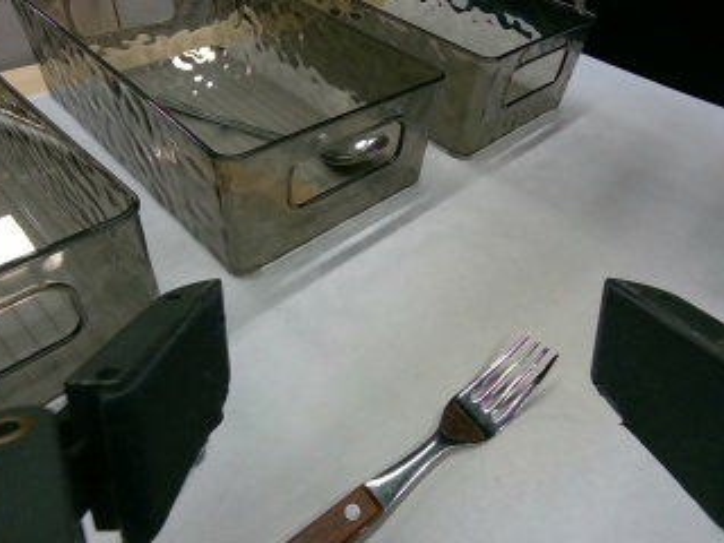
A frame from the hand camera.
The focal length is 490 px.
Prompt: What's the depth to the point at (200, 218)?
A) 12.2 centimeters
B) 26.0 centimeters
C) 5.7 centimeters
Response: B

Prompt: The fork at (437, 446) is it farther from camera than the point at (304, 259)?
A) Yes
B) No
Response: B

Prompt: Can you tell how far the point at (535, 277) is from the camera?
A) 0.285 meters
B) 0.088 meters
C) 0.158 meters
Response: A

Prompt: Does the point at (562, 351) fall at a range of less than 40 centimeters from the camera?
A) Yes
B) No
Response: A

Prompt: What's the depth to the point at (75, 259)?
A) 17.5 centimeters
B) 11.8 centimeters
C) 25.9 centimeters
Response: A

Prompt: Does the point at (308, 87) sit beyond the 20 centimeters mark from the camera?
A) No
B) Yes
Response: B

